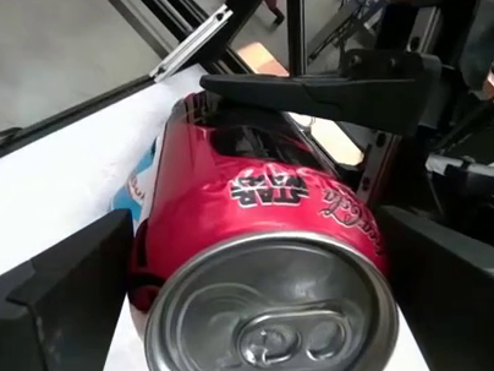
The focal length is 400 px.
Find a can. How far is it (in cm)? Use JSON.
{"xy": [259, 292], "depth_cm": 8.1}
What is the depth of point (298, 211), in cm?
8.3
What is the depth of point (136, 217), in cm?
39.4
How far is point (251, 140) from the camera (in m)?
0.115
